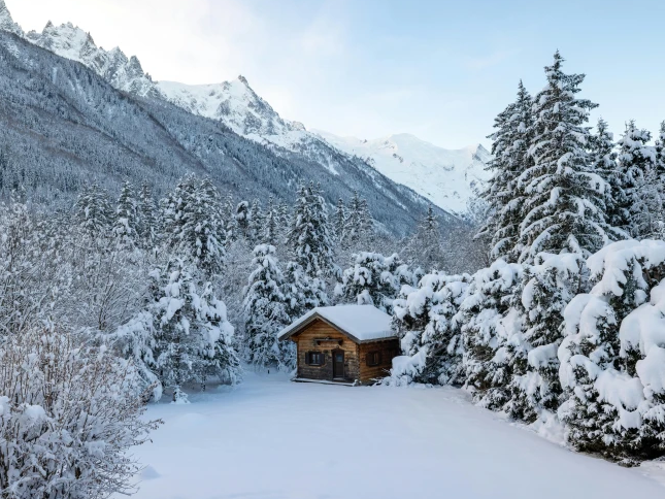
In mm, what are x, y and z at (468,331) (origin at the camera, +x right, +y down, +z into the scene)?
(5824, 3515, 20396)

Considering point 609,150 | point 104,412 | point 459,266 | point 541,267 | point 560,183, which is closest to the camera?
point 104,412

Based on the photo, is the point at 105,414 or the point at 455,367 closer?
the point at 105,414

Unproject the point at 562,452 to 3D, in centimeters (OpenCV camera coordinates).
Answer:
(645, 569, 1342)

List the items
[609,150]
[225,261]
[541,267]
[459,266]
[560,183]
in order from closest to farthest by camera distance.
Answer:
[541,267]
[560,183]
[609,150]
[225,261]
[459,266]

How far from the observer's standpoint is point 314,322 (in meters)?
28.4

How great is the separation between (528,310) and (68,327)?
15692 mm

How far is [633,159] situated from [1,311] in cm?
3027

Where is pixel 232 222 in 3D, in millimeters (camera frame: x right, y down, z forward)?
(-11297, -3076, 53162)

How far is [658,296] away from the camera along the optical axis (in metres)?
12.2

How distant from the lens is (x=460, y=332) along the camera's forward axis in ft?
78.4

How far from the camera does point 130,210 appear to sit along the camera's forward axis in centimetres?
4531

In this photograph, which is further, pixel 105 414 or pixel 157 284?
pixel 157 284

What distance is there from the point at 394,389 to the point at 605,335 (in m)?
13.0

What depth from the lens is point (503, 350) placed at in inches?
688

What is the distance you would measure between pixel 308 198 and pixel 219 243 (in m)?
8.44

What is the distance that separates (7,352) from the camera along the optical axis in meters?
6.00

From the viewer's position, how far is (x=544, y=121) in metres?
22.8

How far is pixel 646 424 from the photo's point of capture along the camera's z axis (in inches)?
445

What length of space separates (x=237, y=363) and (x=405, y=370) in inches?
347

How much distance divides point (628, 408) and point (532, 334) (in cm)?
472

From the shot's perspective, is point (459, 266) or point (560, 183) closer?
point (560, 183)

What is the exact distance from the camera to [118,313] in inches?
835
